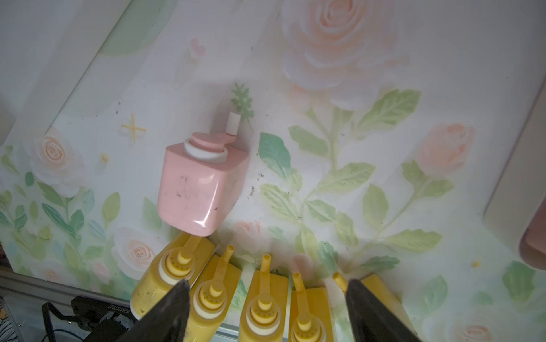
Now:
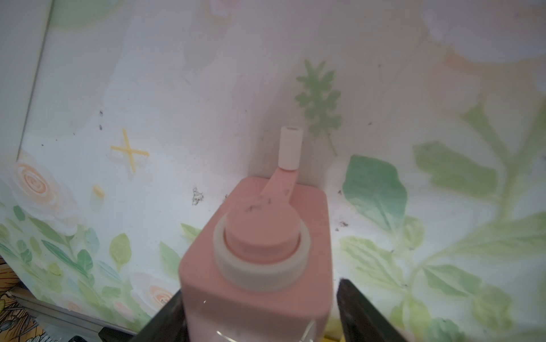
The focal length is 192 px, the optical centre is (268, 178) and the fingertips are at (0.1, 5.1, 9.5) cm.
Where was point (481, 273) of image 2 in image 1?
[334, 203]
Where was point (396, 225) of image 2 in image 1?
[287, 174]
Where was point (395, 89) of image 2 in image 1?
[275, 99]
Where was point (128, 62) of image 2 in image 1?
[142, 76]
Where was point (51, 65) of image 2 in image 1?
[93, 73]
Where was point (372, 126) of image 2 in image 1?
[268, 116]
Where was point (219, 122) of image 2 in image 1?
[190, 111]
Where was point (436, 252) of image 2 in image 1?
[310, 191]
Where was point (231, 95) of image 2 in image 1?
[198, 97]
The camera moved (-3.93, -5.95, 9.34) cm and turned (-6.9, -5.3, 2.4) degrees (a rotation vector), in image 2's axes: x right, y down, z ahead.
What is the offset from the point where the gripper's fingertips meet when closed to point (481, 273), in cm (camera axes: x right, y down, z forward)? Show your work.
Match in image 1: (334, 203)
Lens distortion: small
Corrected for the turn = (334, 203) rotated by (6.9, 5.3, -2.4) degrees = (355, 177)
Parallax in x = 355 − 481 = -126 px
Pixels from centre = 355 − 268 = 87 px
Depth = (focal length × move right − pixels from centre × move ahead) / parallax = (192 × (-3.93) − 87 × 9.34) / (-126) = (-754.56 − 812.58) / (-126) = -1567.14 / (-126) = 12.4 cm
Right of the camera ≈ 13.9 cm
Down from the camera ≈ 5.8 cm
Offset = (right, down, depth) − fingertips = (13.9, 5.8, 12.4) − (0.1, 5.1, 9.5) = (13.8, 0.7, 2.9) cm
Between the fingers? no
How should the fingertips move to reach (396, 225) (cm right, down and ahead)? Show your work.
Match in image 1: (287, 174)
Lens distortion: small
Corrected for the turn = (287, 174) rotated by (6.9, 5.3, -2.4) degrees = (305, 149)
Parallax in x = 305 − 396 = -91 px
Pixels from centre = 305 − 268 = 37 px
Depth = (focal length × move right − pixels from centre × move ahead) / parallax = (192 × (-3.93) − 37 × 9.34) / (-91) = (-754.56 − 345.58) / (-91) = -1100.14 / (-91) = 12.1 cm
Right of the camera ≈ 8.1 cm
Down from the camera ≈ 2.7 cm
Offset = (right, down, depth) − fingertips = (8.1, 2.7, 12.1) − (0.1, 5.1, 9.5) = (8.0, -2.4, 2.6) cm
Between the fingers? no
